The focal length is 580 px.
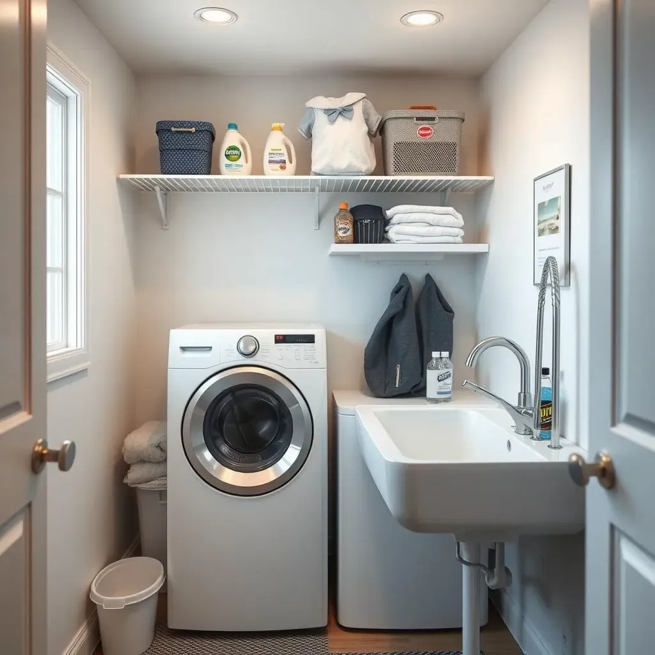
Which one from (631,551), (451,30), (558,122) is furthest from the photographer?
(451,30)

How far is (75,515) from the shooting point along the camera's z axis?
2.04 metres

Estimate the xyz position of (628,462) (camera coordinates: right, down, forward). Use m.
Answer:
(0.49, 0.22, 0.95)

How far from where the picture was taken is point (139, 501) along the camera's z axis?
8.24 feet

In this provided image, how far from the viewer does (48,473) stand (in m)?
1.85

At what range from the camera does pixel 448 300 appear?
280 cm

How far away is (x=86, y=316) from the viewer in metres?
2.12

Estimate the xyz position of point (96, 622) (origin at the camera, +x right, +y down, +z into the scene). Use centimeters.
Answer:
(-88, 112, 222)

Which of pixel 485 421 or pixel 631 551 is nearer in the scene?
pixel 631 551

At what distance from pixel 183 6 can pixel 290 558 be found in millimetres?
2093

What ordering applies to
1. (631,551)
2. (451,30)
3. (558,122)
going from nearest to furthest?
(631,551)
(558,122)
(451,30)

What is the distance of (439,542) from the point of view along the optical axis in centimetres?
229

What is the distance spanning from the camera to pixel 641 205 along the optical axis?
0.92 meters

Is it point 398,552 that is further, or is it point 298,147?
point 298,147

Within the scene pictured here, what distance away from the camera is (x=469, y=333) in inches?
111

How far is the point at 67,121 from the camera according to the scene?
6.80ft

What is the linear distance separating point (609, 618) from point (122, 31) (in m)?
2.43

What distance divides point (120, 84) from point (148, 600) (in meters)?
2.09

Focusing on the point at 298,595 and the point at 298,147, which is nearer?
the point at 298,595

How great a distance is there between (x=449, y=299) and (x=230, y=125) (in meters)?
1.28

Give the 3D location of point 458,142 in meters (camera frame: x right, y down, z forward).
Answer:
(0.56, -0.79, 2.51)

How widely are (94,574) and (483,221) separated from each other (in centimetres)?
221

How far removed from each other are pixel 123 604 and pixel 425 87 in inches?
99.3
